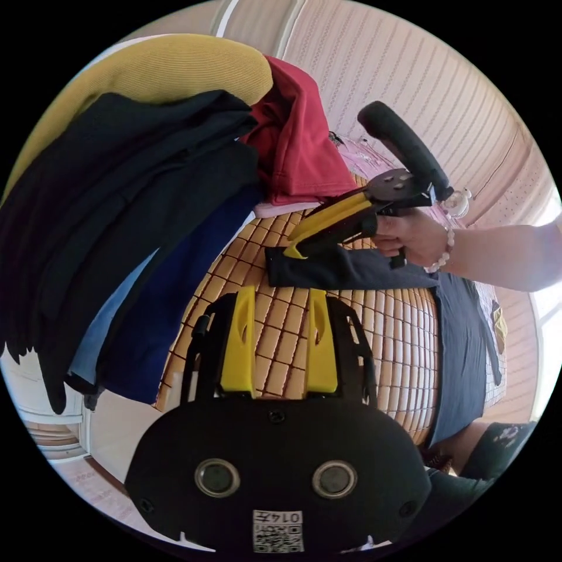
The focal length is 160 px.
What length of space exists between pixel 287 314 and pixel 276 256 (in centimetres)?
9.3

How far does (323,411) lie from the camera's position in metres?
0.046

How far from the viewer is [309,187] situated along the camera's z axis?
24.3 centimetres

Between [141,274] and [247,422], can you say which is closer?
[247,422]

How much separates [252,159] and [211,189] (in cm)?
7.0

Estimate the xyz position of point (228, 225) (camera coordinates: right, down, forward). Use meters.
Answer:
(-0.066, -0.070, 0.177)

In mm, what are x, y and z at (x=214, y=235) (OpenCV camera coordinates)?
(-77, -56, 167)

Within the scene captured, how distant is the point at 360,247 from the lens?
0.330 m

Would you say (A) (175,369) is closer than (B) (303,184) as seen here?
Yes

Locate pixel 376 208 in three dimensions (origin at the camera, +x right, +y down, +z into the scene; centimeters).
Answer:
(8.1, -6.8, 12.3)

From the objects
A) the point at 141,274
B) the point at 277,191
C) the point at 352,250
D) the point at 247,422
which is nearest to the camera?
the point at 247,422

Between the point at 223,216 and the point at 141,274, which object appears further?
the point at 223,216

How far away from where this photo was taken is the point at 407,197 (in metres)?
0.106

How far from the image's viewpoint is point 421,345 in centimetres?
25.7

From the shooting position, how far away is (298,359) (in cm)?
20.6

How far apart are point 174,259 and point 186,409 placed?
142 millimetres

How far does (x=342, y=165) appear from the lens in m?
0.284

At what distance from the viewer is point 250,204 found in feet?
0.624

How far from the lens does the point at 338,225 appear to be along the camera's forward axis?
13.5 cm

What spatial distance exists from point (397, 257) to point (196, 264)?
0.234 metres

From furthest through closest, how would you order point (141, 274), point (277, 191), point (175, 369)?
point (277, 191) > point (175, 369) > point (141, 274)

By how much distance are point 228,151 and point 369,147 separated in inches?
66.34

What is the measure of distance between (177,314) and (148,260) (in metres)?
0.075
